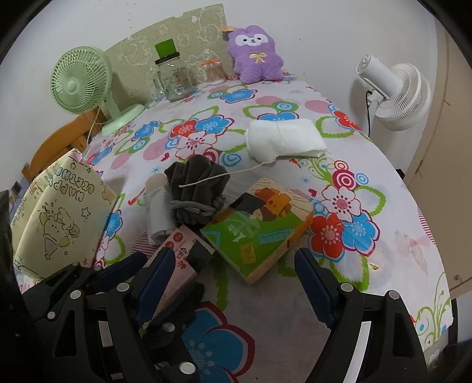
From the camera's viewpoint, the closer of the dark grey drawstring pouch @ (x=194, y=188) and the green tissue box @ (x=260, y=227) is the green tissue box.
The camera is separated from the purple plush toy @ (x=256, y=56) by 14.1 inches.
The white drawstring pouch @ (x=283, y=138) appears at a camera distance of 7.1 inches.
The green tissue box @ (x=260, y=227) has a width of 2.7 inches.
